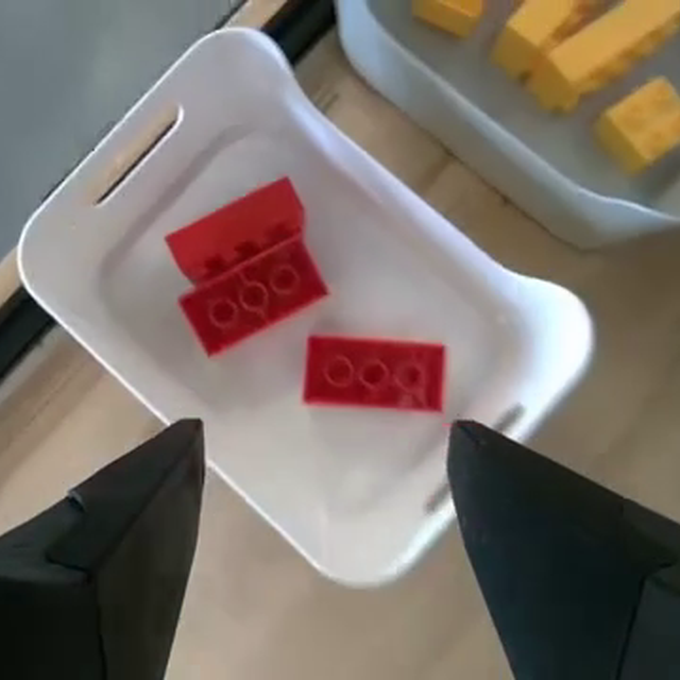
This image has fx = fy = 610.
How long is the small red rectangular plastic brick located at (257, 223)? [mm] around 63 mm
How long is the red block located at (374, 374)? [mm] around 62 mm
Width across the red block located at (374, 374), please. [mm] around 31 mm
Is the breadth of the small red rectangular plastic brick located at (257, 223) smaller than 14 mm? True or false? false
